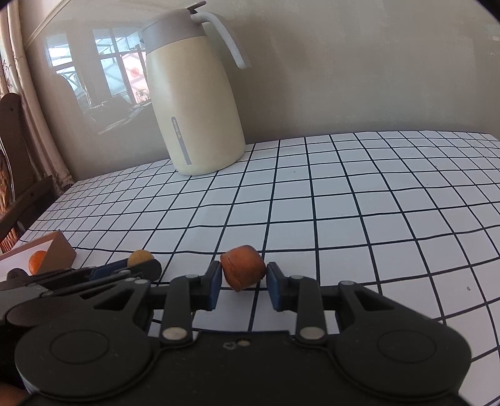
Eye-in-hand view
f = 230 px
Query: Can you measure the small yellow-brown fruit at (243, 267) to the cream thermos jug at (191, 96)? Round it.
Result: Approx. 26 centimetres.
Query: Looking at this photo, what's the depth of the cream thermos jug at (191, 96)? Round it.
Result: Approx. 29 centimetres.
Query: What depth does the camera see the small yellow-brown fruit at (243, 267) at? Round it.
Result: Approx. 14 centimetres.
